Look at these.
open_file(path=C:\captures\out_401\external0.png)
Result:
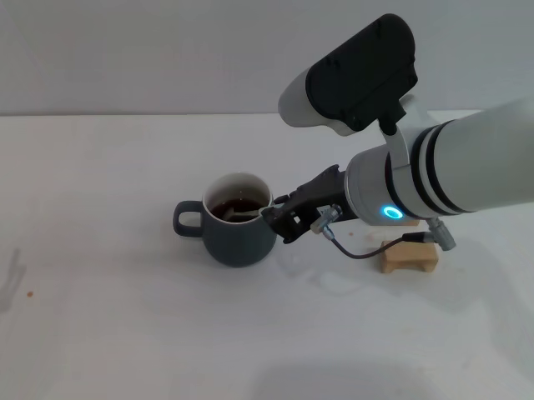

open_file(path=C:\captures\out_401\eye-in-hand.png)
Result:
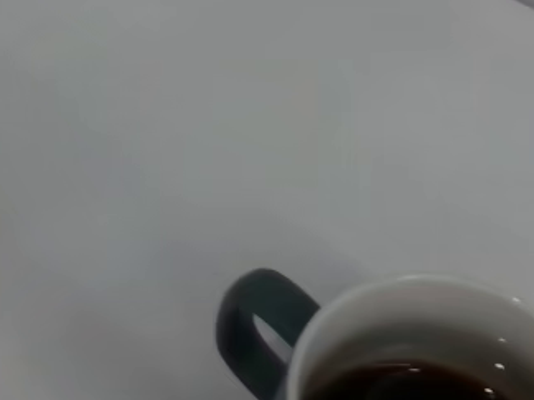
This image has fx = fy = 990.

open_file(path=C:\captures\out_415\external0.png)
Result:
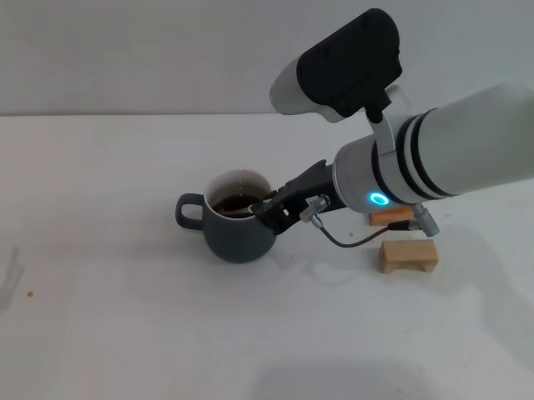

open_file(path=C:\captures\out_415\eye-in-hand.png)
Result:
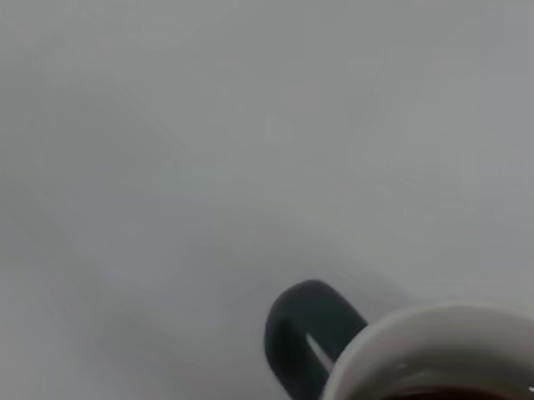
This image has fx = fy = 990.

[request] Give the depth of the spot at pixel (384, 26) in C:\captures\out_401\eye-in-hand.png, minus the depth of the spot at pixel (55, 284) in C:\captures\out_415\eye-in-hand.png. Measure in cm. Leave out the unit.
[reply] 9.6
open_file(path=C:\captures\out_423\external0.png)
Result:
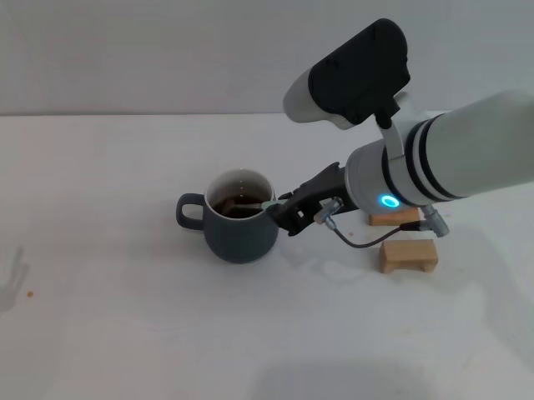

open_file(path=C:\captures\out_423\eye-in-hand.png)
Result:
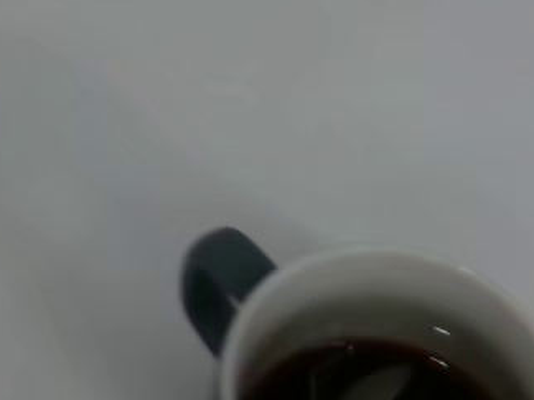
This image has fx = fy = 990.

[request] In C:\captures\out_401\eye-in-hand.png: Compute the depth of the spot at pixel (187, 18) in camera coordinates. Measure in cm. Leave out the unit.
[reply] 46.7
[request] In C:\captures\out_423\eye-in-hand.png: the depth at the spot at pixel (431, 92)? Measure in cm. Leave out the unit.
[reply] 40.5
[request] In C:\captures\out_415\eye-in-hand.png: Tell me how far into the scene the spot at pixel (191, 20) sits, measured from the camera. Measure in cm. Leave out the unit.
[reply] 46.1
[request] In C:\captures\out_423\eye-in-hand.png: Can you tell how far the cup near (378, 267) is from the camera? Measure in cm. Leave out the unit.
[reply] 25.4
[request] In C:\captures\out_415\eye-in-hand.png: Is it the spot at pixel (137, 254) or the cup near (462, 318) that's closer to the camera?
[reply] cup near (462, 318)
